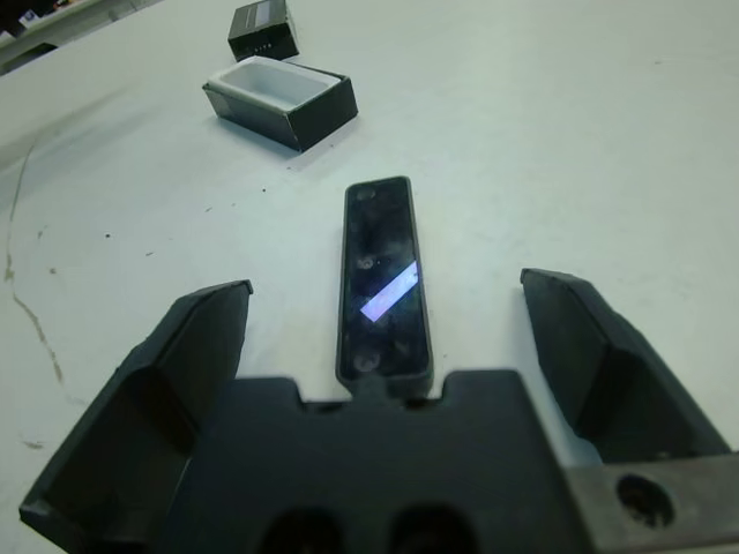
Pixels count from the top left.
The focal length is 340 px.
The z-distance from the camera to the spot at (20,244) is 19.9 centimetres.
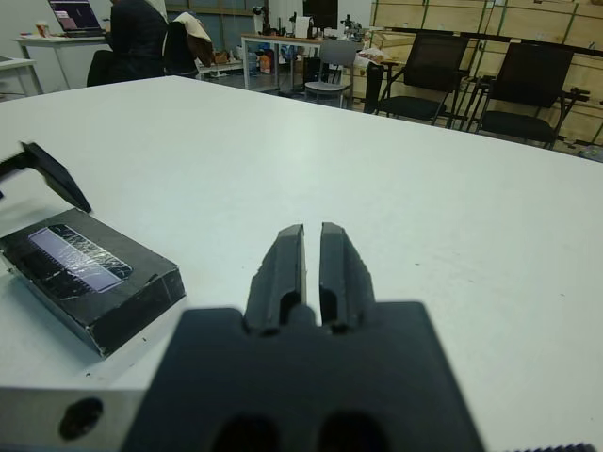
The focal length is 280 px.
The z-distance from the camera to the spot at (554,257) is 23.0 centimetres.
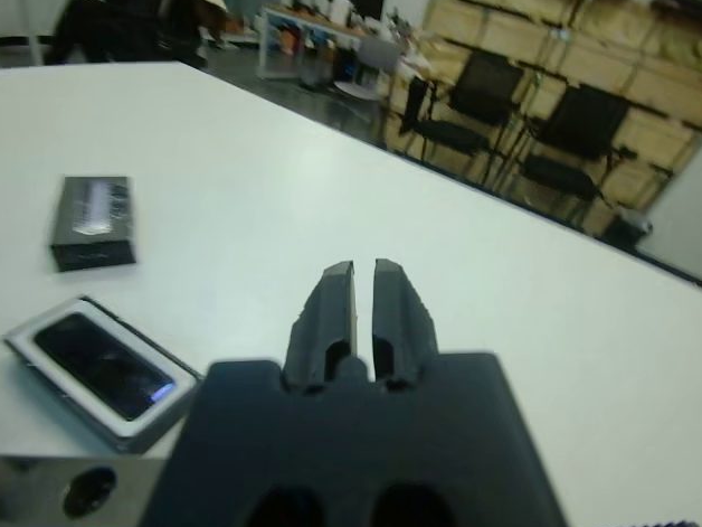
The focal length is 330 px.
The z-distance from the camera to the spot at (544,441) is 22.4 centimetres.
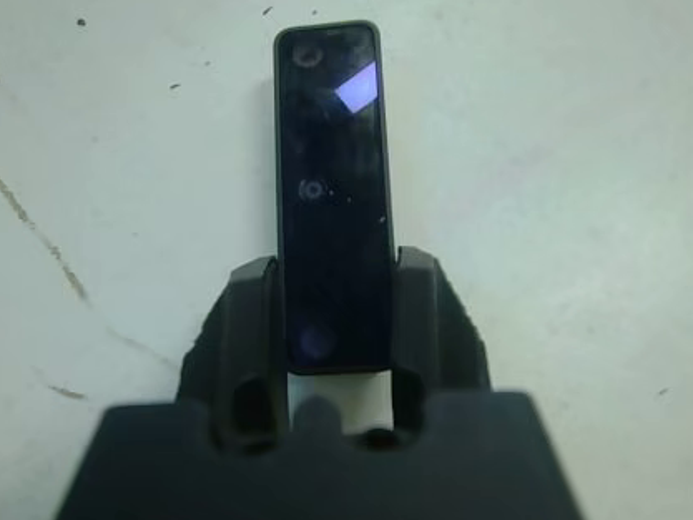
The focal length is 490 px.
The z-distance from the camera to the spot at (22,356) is 12.6 centimetres.
